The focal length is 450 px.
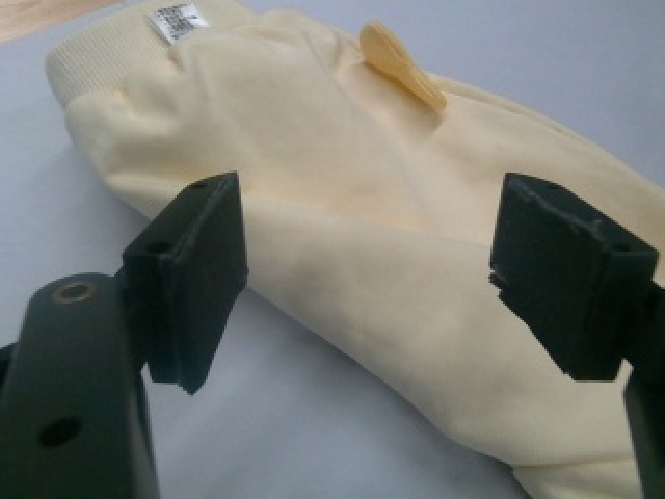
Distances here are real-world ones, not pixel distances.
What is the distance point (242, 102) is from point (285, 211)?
4.9cm

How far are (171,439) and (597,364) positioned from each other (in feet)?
0.408

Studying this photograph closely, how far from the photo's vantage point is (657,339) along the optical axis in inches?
2.86

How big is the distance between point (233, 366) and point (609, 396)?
0.429ft

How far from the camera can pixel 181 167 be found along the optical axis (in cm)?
16.8

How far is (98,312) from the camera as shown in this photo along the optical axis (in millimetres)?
70

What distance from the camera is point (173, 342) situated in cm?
7.9

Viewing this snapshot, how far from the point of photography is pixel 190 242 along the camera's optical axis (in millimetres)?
81

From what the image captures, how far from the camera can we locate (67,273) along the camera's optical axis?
16.6cm

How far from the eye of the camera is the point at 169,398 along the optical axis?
0.493ft

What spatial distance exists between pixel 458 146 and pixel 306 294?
0.370 feet

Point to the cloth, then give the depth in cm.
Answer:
[366, 188], 18.7 cm

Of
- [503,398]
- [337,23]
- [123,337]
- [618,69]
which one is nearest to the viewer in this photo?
[123,337]

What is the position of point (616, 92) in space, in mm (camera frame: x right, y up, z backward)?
(184, 102, -288)

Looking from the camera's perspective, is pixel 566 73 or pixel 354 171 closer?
pixel 354 171

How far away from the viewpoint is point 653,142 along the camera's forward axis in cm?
26.8

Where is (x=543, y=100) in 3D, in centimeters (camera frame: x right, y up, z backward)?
(12.8, 9.0, -27.0)

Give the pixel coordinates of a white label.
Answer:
[177,19]

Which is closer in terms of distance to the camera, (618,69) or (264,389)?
(264,389)
